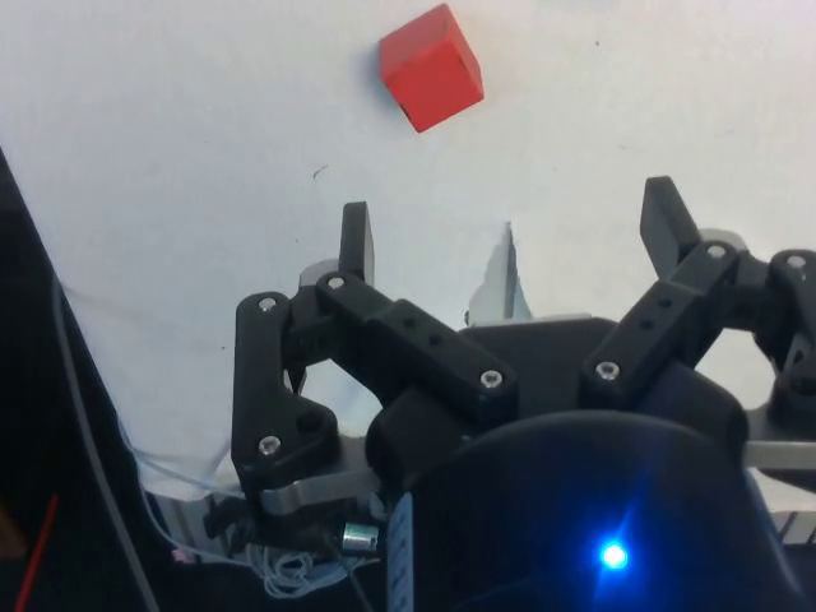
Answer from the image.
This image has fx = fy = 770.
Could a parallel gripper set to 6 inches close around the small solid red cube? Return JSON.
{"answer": true}
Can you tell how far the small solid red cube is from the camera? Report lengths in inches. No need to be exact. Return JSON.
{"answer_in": 18}
